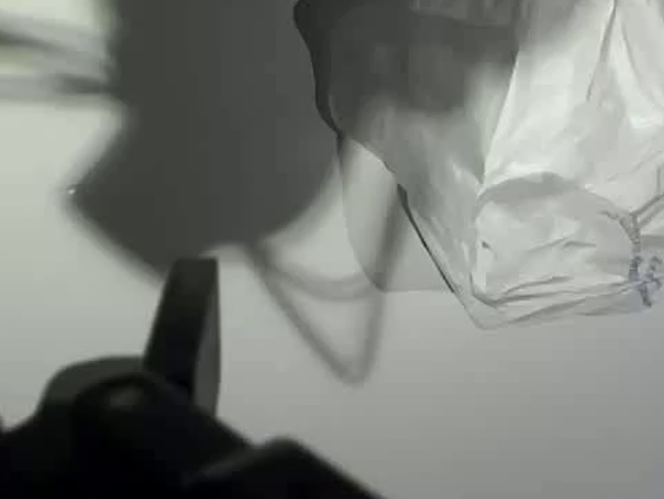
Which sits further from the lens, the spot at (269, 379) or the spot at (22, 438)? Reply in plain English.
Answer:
My answer is the spot at (269, 379).
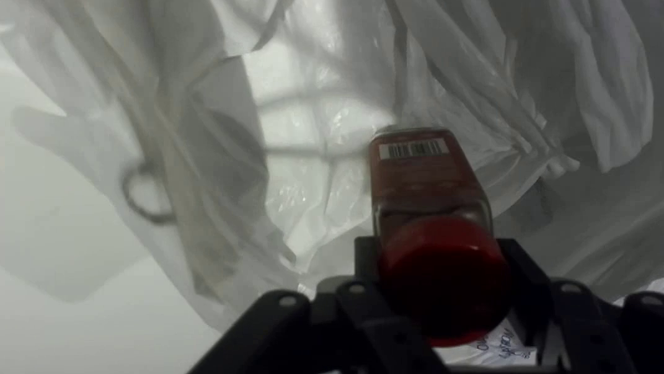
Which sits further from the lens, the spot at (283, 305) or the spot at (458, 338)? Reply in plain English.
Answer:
My answer is the spot at (458, 338).
